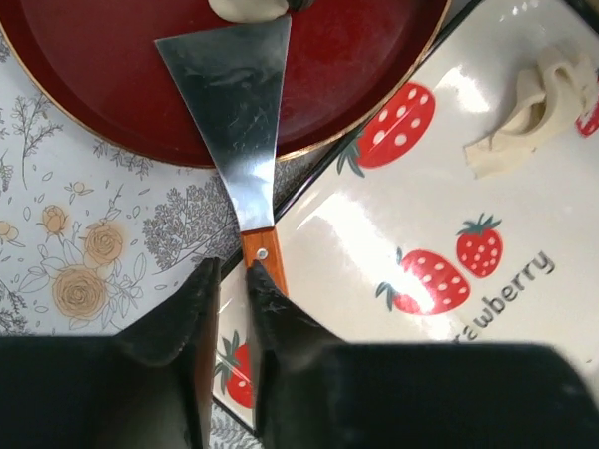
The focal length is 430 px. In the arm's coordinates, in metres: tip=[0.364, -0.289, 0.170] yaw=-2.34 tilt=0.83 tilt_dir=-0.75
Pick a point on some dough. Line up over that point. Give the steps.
Dough: pixel (248, 0)
Going straight down, the gripper lands at: (236, 231)
Error right in the picture: about 0.007 m
Error up in the picture: about 0.153 m
Picture right, in the arm's axes = (cos(yaw), sin(yaw)) = (cos(-2.34), sin(-2.34)) = (-0.696, -0.718)
Picture up, in the arm's axes = (-sin(yaw), cos(yaw)) = (0.718, -0.696)
Move = error right * picture right + error up * picture up = 0.007 * (-0.696, -0.718) + 0.153 * (0.718, -0.696) = (0.105, -0.112) m
New position = tip + move = (0.364, -0.289) + (0.105, -0.112) = (0.469, -0.401) m
Length of the move = sqrt(0.105^2 + (-0.112)^2) = 0.154 m
Lined up already (within 0.02 m)? 0.154 >= 0.02, so no
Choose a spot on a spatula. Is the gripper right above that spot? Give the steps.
Spatula: pixel (224, 62)
Going straight down, the gripper lands at: (236, 231)
Error right in the picture: about -0.008 m
Error up in the picture: about 0.112 m
Picture right, in the arm's axes = (cos(yaw), sin(yaw)) = (cos(-2.34), sin(-2.34)) = (-0.696, -0.718)
Picture up, in the arm's axes = (-sin(yaw), cos(yaw)) = (0.718, -0.696)
Move = error right * picture right + error up * picture up = -0.008 * (-0.696, -0.718) + 0.112 * (0.718, -0.696) = (0.086, -0.072) m
New position = tip + move = (0.364, -0.289) + (0.086, -0.072) = (0.450, -0.361) m
Length of the move = sqrt(0.086^2 + (-0.072)^2) = 0.112 m
Lined up (within 0.02 m)? 0.112 >= 0.02, so no
